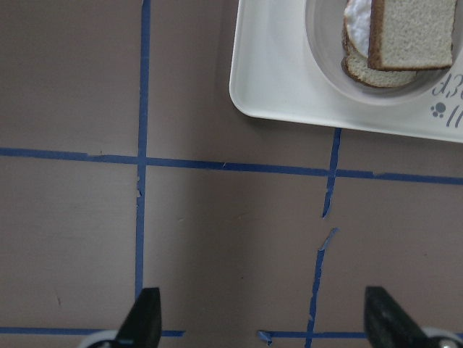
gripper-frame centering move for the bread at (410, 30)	right 0.176m / up 0.190m
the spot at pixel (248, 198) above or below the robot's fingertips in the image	above
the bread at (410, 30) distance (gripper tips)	0.337m
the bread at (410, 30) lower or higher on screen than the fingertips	higher
